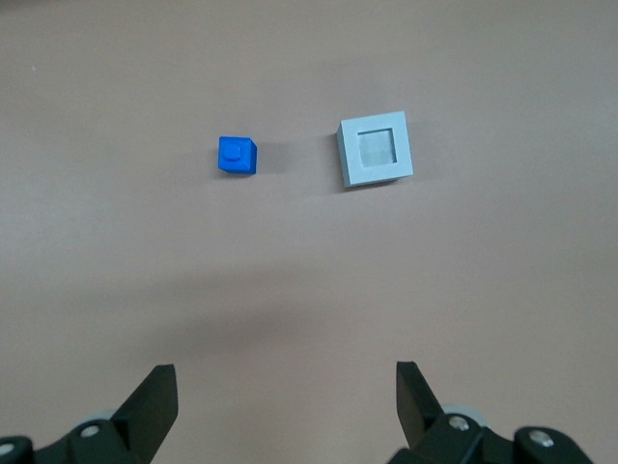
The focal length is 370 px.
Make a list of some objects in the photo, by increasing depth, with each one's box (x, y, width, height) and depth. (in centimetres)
1. small blue cube: [218, 136, 39, 39], 51.1 cm
2. light blue square block: [337, 111, 76, 77], 52.9 cm

